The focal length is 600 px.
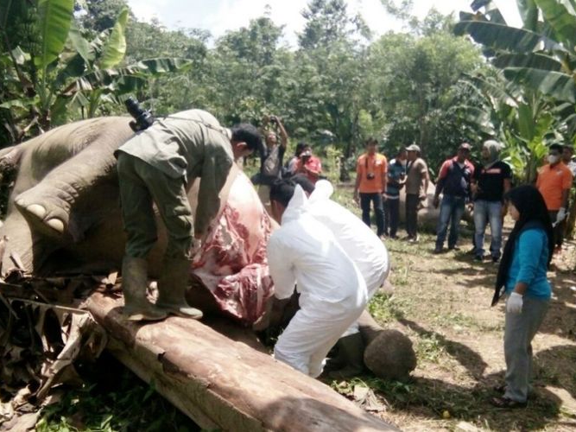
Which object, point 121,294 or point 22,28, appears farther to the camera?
point 22,28

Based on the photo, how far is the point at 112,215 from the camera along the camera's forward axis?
453 cm

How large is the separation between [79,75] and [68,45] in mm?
1780

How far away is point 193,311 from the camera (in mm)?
3743

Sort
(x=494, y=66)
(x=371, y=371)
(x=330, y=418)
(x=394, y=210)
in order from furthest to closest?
1. (x=394, y=210)
2. (x=494, y=66)
3. (x=371, y=371)
4. (x=330, y=418)

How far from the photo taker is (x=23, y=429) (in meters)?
3.23

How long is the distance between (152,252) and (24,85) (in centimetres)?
561

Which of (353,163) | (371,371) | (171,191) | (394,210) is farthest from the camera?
(353,163)

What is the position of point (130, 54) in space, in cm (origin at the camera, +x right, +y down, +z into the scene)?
(-691, -708, 2623)

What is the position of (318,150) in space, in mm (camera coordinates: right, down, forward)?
(1226, -2649, 24372)

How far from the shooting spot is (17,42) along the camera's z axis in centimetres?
890

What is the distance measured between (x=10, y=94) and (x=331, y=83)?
1551cm

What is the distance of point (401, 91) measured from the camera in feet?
67.6

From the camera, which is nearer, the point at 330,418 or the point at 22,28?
the point at 330,418

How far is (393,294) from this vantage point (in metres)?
6.63

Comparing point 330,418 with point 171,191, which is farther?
point 171,191

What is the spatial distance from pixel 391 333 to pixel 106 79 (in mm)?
6627

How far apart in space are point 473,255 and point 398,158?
2212 millimetres

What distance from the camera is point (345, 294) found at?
3.76 m

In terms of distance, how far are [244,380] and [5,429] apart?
1482 millimetres

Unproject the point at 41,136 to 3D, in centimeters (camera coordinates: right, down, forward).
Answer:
(-216, -69, 521)

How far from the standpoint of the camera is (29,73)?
355 inches

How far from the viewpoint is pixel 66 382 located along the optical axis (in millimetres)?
3576
